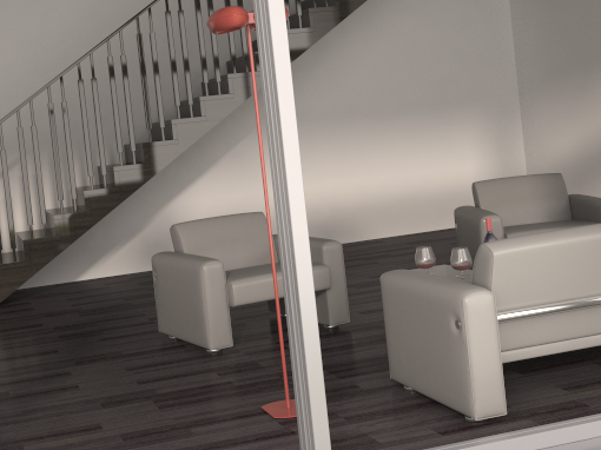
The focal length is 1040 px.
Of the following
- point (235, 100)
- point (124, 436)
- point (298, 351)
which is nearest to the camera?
point (298, 351)

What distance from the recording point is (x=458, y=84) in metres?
11.0

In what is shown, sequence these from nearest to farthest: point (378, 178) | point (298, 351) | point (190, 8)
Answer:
point (298, 351)
point (190, 8)
point (378, 178)

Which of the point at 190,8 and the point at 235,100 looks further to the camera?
the point at 190,8

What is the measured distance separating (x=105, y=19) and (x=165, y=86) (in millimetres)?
861

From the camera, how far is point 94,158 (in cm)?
983

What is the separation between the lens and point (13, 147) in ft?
31.4

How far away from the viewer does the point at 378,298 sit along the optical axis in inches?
288

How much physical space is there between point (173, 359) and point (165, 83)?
4599 mm

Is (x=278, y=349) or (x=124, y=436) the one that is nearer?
(x=124, y=436)

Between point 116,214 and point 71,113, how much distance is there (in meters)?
1.05

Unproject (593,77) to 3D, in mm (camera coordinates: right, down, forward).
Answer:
(2767, -1404, 9966)

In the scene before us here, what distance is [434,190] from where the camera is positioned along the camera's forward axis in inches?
433

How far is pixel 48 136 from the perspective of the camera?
381 inches

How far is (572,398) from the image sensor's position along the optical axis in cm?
449

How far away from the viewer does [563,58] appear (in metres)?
10.4

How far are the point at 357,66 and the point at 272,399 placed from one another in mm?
6265

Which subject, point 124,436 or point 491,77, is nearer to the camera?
point 124,436

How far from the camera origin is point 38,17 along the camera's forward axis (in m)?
9.58

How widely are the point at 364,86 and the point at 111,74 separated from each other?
2926mm

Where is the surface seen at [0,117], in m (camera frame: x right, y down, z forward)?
(-2.79, -1.00, 9.53)

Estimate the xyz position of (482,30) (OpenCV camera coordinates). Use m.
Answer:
(1.93, -2.07, 11.07)

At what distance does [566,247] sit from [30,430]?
8.21 feet
